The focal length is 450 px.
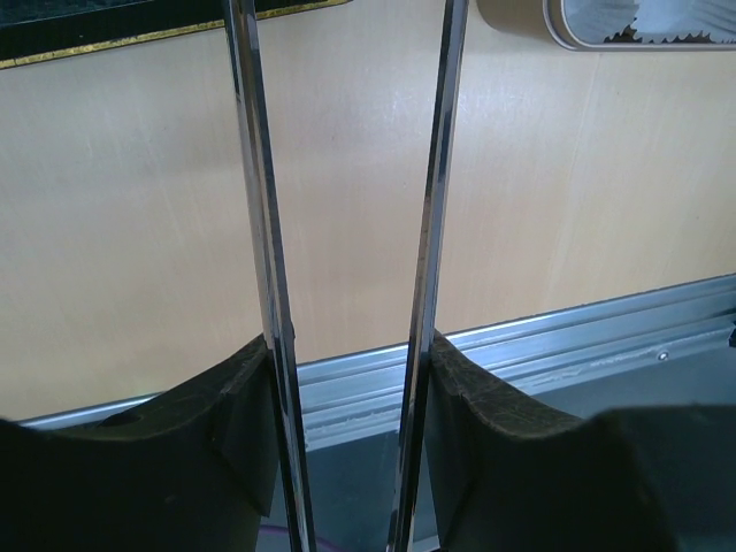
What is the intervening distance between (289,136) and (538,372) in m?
0.278

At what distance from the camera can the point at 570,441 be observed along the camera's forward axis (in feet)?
0.133

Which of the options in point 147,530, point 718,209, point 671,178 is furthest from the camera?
point 718,209

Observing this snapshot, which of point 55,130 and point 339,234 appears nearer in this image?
point 55,130

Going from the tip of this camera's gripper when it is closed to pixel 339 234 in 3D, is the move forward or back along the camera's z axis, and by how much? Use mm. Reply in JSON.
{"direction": "forward", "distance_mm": 95}

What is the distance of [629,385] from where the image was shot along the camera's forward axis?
422 mm

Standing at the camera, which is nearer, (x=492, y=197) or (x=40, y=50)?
(x=40, y=50)

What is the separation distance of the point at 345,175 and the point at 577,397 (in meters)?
0.315

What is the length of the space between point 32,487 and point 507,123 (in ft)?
0.790

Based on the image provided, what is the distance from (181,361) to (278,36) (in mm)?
184

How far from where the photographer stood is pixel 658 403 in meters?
0.460

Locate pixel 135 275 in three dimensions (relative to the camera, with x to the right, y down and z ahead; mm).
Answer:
(-119, -4, 225)

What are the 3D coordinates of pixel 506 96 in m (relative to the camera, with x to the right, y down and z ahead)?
(0.068, -0.094, 0.225)

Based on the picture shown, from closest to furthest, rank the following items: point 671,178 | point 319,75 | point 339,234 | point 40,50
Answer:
point 40,50 → point 319,75 → point 339,234 → point 671,178

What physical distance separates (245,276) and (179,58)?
0.109 meters

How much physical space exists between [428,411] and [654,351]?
0.371 metres

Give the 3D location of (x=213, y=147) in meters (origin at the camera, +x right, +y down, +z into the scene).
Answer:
(-0.071, -0.060, 0.200)

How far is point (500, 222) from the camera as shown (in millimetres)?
271

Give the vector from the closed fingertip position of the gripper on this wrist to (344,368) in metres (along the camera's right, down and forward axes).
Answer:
(-0.012, 0.042, 0.156)

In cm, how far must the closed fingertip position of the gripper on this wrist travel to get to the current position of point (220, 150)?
11.1

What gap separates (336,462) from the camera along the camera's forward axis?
0.361 m

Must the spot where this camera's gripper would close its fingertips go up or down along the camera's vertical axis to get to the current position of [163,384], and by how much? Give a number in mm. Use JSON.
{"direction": "down", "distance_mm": 45}

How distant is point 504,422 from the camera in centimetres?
6.7

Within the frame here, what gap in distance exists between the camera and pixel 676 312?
0.377 metres

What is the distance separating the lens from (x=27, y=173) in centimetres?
18.6

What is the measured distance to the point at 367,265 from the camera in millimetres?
262

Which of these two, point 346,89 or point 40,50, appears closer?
point 40,50
